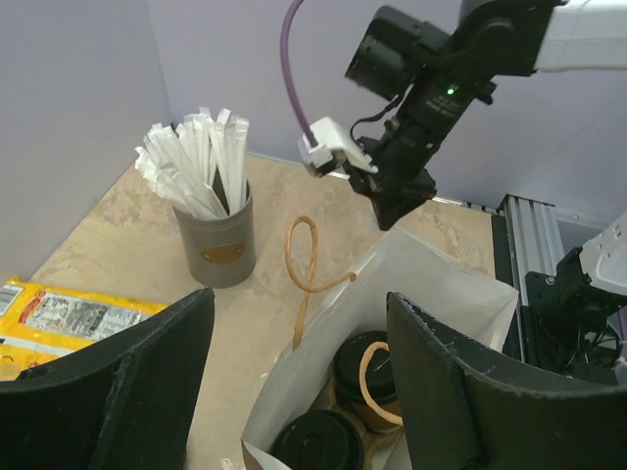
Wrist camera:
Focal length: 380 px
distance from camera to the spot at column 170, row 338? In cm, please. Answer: Its depth is about 10.4 cm.
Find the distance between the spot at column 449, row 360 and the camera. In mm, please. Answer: About 84 mm.
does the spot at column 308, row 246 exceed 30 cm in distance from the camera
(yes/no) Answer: yes
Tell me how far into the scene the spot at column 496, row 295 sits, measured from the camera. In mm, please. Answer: It's about 309 mm away.
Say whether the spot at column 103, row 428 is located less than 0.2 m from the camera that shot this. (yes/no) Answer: yes
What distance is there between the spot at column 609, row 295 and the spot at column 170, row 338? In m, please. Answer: About 0.544 m, straight-line.
